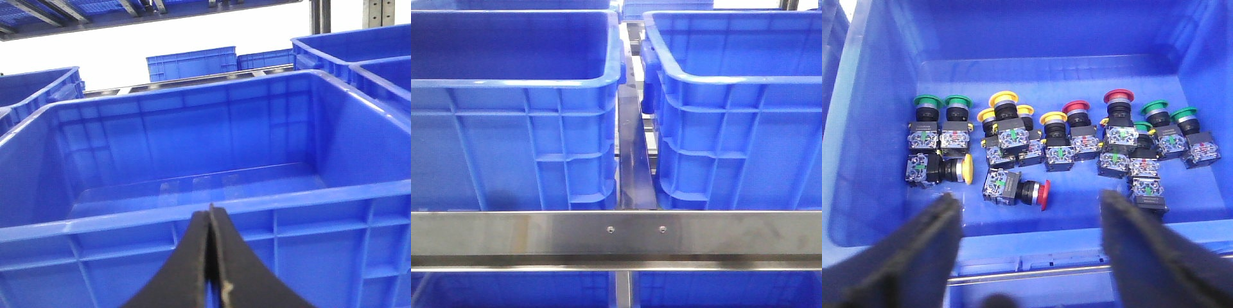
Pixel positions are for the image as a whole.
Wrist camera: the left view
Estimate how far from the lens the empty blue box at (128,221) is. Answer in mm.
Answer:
209 mm.
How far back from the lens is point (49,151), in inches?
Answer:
18.3 in.
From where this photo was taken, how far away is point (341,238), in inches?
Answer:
8.9 in.
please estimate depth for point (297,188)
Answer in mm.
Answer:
488 mm.
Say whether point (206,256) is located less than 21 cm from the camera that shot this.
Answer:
Yes.
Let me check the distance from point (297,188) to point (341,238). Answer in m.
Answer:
0.267 m.
